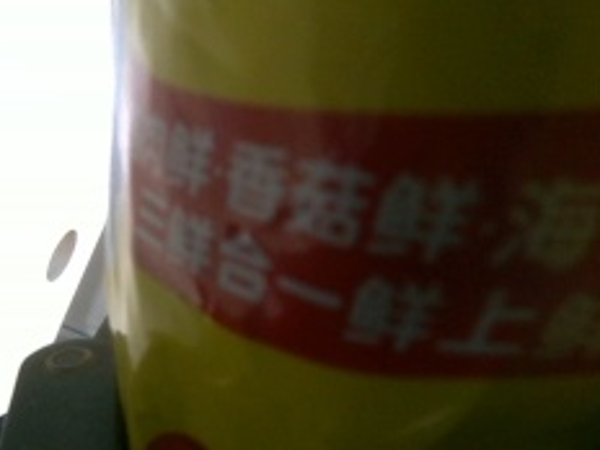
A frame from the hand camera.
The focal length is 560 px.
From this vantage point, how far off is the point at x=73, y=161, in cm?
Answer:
43 centimeters
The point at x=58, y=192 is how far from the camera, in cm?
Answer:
42 centimeters
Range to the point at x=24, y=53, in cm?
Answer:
31 centimeters
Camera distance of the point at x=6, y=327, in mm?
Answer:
409 millimeters
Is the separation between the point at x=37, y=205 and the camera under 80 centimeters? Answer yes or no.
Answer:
Yes
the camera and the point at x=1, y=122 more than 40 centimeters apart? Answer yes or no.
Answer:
No
